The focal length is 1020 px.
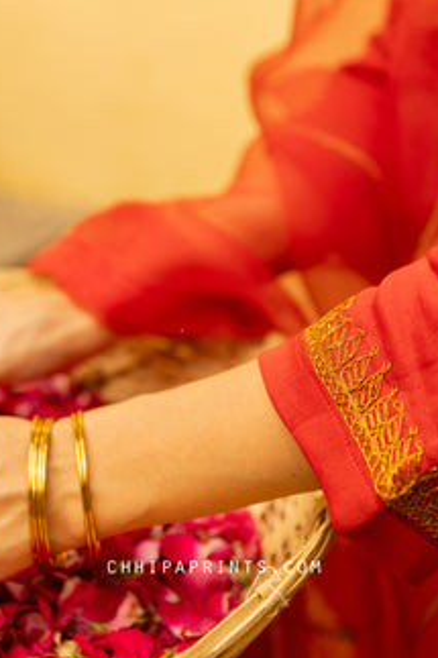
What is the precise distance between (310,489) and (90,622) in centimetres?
14

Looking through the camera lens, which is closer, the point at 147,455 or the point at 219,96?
the point at 147,455

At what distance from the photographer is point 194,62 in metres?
1.22

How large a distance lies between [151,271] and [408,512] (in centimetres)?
28

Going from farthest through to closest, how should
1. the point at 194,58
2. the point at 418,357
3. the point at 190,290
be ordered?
the point at 194,58 → the point at 190,290 → the point at 418,357

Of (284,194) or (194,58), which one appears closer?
(284,194)

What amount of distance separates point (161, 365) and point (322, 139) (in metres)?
0.20

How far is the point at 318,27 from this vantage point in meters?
0.74

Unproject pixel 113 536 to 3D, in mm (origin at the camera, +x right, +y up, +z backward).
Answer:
(-54, -105, -528)

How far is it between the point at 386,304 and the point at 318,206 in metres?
0.28

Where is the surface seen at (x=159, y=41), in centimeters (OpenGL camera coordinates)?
(-7, 35, -122)

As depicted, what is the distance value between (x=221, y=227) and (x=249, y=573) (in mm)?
254

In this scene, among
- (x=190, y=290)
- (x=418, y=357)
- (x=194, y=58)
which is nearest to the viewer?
(x=418, y=357)

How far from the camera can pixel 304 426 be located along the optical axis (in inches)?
18.9

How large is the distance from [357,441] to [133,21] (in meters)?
0.88

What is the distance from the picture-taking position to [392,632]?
28.8 inches

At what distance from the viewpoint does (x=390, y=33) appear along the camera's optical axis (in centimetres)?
72

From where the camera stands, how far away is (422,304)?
1.49 feet

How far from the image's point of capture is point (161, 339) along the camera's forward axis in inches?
28.0

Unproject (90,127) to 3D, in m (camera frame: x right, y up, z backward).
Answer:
(-0.17, 0.26, -1.31)

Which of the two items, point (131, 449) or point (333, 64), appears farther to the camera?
point (333, 64)

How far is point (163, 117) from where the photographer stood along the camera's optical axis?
1264 millimetres

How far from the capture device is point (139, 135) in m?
1.29
